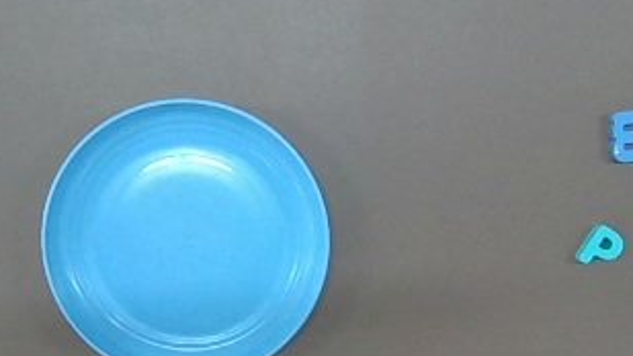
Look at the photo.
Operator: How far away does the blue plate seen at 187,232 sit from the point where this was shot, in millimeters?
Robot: Depth: 566 millimeters.
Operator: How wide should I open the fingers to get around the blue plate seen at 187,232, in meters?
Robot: 0.198 meters or so.
